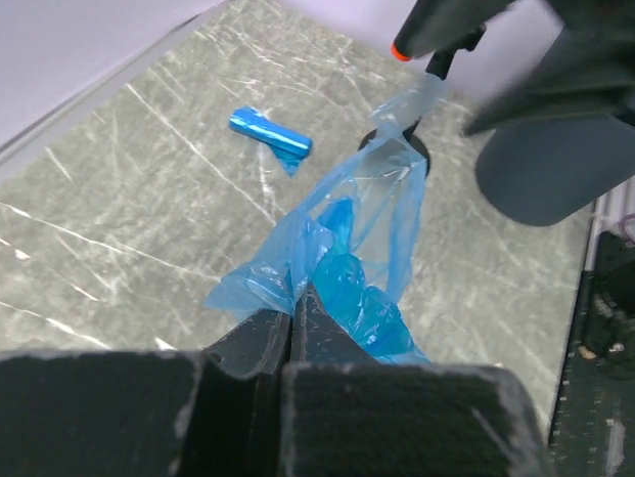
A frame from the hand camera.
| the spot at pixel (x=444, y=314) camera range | 50 cm |
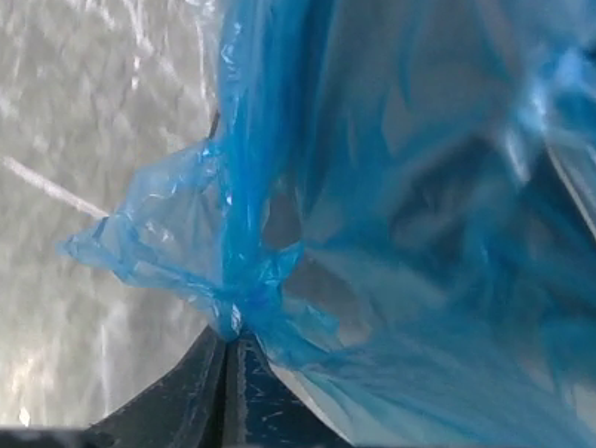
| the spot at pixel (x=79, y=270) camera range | 28 cm |
